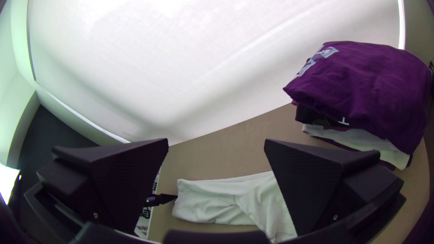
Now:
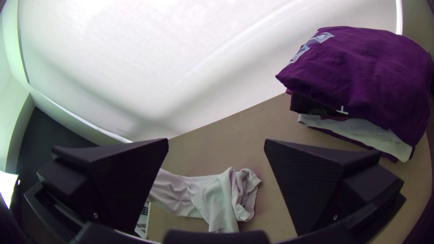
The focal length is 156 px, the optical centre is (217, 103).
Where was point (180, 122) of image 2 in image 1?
[187, 128]
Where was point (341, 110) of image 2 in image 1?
[342, 121]
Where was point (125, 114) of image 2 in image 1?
[132, 117]
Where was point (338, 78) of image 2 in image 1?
[341, 92]
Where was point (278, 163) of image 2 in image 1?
on the gripper
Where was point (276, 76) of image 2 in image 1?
[284, 88]
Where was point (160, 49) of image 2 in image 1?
[172, 57]
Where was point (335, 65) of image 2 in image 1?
[338, 79]
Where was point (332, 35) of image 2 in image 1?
[336, 50]
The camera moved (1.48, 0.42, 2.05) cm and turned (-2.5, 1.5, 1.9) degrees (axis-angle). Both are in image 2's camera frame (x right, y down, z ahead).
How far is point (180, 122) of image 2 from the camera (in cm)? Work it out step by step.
Same point in image 1: (187, 128)
Lens distortion: small
Without the rotation = (187, 128) rotated by (2.5, -1.5, -1.9) degrees = (184, 122)
Parallax in x = 184 − 180 = 4 px, too small to triangulate
Estimated depth ≈ 82.1 cm
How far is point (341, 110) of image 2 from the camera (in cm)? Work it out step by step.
Same point in image 1: (342, 121)
Lens distortion: too large to triangulate
Estimated depth ≈ 20.7 cm
